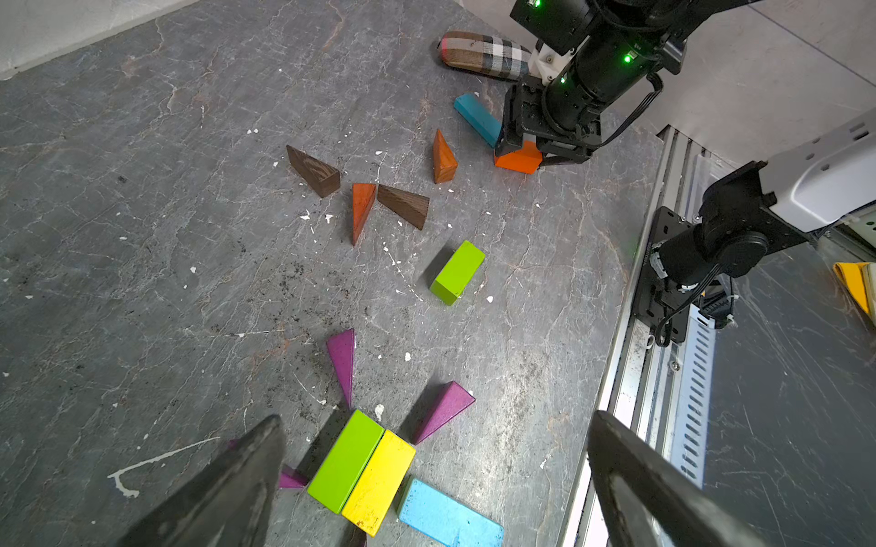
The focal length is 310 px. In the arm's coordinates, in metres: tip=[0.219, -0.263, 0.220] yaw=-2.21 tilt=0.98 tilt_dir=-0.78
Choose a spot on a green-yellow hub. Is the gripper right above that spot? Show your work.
Green-yellow hub: pixel (366, 472)
Spot straight below the gripper: (391, 435)
Offset right in the picture ≈ -0.019 m
Offset up in the picture ≈ -0.024 m
Picture right, in the arm's axes = (cos(yaw), sin(yaw)) = (cos(-2.21), sin(-2.21)) = (-0.597, -0.803)
Picture up, in the arm's axes = (-sin(yaw), cos(yaw)) = (0.803, -0.597)
Move = offset right × picture right + offset up × picture up = -0.019 × (-0.597, -0.803) + (-0.024) × (0.803, -0.597) = (-0.008, 0.030) m
Target = tip + move = (0.219, -0.263) + (-0.008, 0.030) = (0.211, -0.233) m
Length of the move = √((-0.008)² + 0.030²) = 0.031 m
Lined up (within 0.02 m)? 0.031 ≥ 0.02, so no
